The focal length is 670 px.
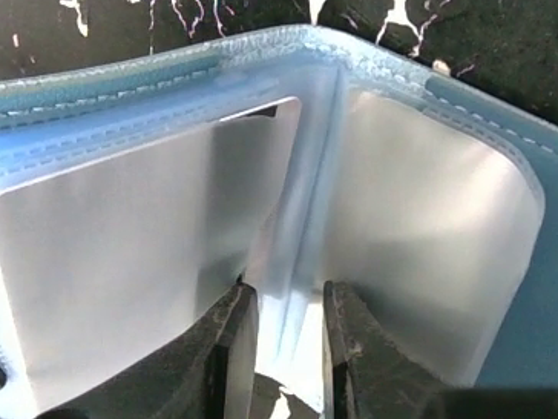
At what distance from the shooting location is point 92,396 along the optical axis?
8.5 centimetres

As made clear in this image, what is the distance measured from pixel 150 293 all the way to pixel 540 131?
2.97 inches

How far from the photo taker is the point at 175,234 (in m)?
0.122

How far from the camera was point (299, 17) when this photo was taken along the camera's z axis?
0.405 feet

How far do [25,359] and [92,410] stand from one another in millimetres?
44

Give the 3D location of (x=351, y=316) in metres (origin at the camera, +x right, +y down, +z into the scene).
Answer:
(0.013, 0.019, 0.117)

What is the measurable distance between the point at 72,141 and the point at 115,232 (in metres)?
0.020

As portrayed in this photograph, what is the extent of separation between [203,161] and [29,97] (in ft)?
0.100

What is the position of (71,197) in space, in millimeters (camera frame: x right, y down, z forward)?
(-30, -2, 99)

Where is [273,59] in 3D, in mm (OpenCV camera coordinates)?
(-1, -27, 120)

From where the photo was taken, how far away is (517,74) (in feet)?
0.341

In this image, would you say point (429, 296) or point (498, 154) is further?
point (429, 296)

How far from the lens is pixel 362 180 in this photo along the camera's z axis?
0.413 feet

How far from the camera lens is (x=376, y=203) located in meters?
0.126

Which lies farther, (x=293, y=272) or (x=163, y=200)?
(x=293, y=272)

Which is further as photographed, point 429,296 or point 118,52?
point 118,52

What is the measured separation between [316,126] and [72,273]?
51 millimetres

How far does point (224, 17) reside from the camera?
0.134m

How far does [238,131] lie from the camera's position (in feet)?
0.388

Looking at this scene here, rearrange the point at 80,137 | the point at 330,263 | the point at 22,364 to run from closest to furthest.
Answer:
the point at 80,137 < the point at 22,364 < the point at 330,263

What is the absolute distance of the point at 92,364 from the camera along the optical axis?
0.128 m

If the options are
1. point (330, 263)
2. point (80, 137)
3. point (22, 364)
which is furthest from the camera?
point (330, 263)
